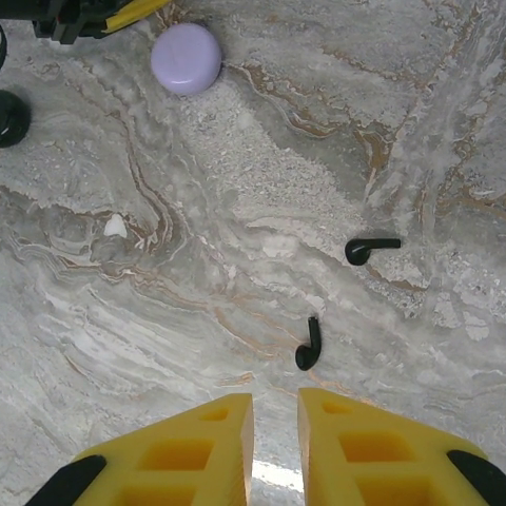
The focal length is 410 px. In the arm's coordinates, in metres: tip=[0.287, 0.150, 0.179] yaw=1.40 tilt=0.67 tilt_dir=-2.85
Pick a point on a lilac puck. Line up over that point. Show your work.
Lilac puck: at (186, 58)
Going straight down, the gripper lands at: (366, 350)
Error right in the picture ≈ -0.109 m
Error up in the picture ≈ 0.199 m
Picture right, in the arm's axes = (cos(yaw), sin(yaw)) = (cos(1.40), sin(1.40)) = (0.170, 0.985)
Picture up, in the arm's axes = (-sin(yaw), cos(yaw)) = (-0.985, 0.170)
Move = error right × picture right + error up × picture up = -0.109 × (0.170, 0.985) + 0.199 × (-0.985, 0.170) = (-0.215, -0.074) m
Goal = tip + move = (0.287, 0.150) + (-0.215, -0.074) = (0.072, 0.076) m
Distance to move = √((-0.215)² + (-0.074)²) = 0.227 m
Lined up to begin with (within 0.02 m)? 0.227 ≥ 0.02, so no
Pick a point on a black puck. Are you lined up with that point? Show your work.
Black puck: at (1, 117)
Going straight down, the gripper lands at: (366, 350)
Error right in the picture ≈ -0.286 m
Error up in the picture ≈ 0.189 m
Picture right, in the arm's axes = (cos(yaw), sin(yaw)) = (cos(1.40), sin(1.40)) = (0.170, 0.985)
Picture up, in the arm's axes = (-sin(yaw), cos(yaw)) = (-0.985, 0.170)
Move = error right × picture right + error up × picture up = -0.286 × (0.170, 0.985) + 0.189 × (-0.985, 0.170) = (-0.235, -0.250) m
Goal = tip + move = (0.287, 0.150) + (-0.235, -0.250) = (0.052, -0.100) m
Distance to move = √((-0.235)² + (-0.250)²) = 0.343 m
Lined up (within 0.02 m)? 0.343 ≥ 0.02, so no
